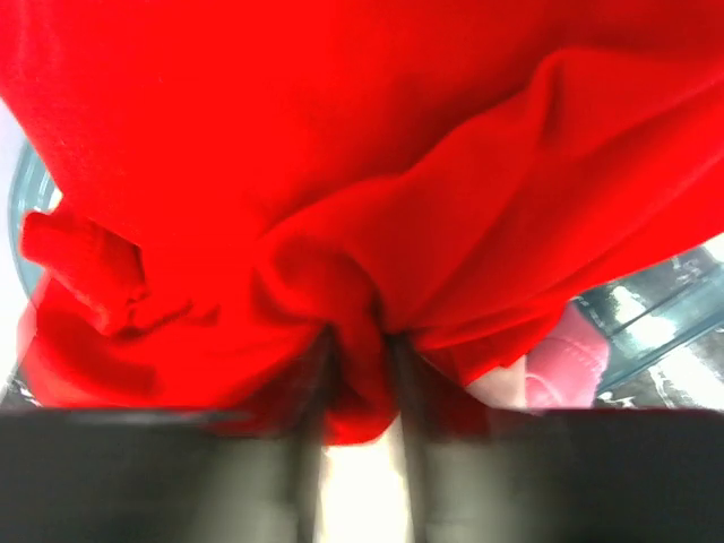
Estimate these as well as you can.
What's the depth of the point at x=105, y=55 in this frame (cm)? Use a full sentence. From where the picture was taken, the point at x=105, y=55 is about 13.0 cm away.
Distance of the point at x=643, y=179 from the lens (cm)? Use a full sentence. From the viewpoint of this photo, the point at x=643, y=179 is 11.1 cm away.
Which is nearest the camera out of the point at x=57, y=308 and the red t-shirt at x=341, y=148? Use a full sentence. From the camera's viewpoint, the closer of the point at x=57, y=308 and the red t-shirt at x=341, y=148 is the red t-shirt at x=341, y=148.
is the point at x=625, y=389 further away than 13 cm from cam yes
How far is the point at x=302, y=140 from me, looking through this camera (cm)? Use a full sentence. From the lens, the point at x=302, y=140 is about 12.2 cm away.
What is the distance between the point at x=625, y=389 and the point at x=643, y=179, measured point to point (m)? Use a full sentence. In the real scene, the point at x=625, y=389 and the point at x=643, y=179 are separated by 0.157 m, point to point.
